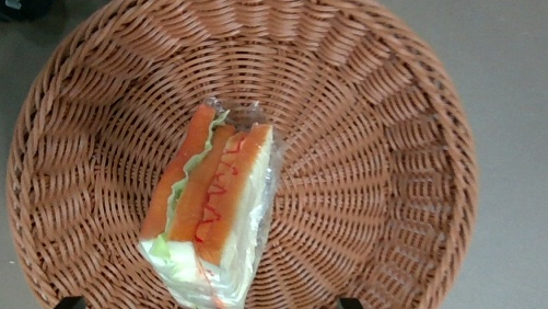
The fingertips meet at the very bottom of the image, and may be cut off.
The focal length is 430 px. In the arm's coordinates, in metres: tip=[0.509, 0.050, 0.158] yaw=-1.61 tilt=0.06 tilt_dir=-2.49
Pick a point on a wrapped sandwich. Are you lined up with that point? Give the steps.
Wrapped sandwich: pixel (211, 207)
Where the gripper would land: (217, 273)
Gap right in the image ≈ -0.003 m
Gap up in the image ≈ 0.024 m
Image right, in the arm's axes = (cos(yaw), sin(yaw)) = (cos(-1.61), sin(-1.61)) = (-0.039, -0.999)
Image up, in the arm's axes = (-sin(yaw), cos(yaw)) = (0.999, -0.039)
Move = gap right × image right + gap up × image up = -0.003 × (-0.039, -0.999) + 0.024 × (0.999, -0.039) = (0.024, 0.002) m
Goal = tip + move = (0.509, 0.050) + (0.024, 0.002) = (0.533, 0.052) m
Distance to move = √(0.024² + 0.002²) = 0.024 m
Lined up (within 0.02 m)? 0.024 ≥ 0.02, so no
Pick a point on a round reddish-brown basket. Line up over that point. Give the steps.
Round reddish-brown basket: pixel (364, 98)
Where the gripper would land: (217, 273)
Gap right in the image ≈ 0.100 m
Gap up in the image ≈ 0.071 m
Image right, in the arm's axes = (cos(yaw), sin(yaw)) = (cos(-1.61), sin(-1.61)) = (-0.039, -0.999)
Image up, in the arm's axes = (-sin(yaw), cos(yaw)) = (0.999, -0.039)
Move = gap right × image right + gap up × image up = 0.100 × (-0.039, -0.999) + 0.071 × (0.999, -0.039) = (0.067, -0.103) m
Goal = tip + move = (0.509, 0.050) + (0.067, -0.103) = (0.576, -0.053) m
Distance to move = √(0.067² + (-0.103)²) = 0.123 m
Already lined up (within 0.02 m)? 0.123 ≥ 0.02, so no
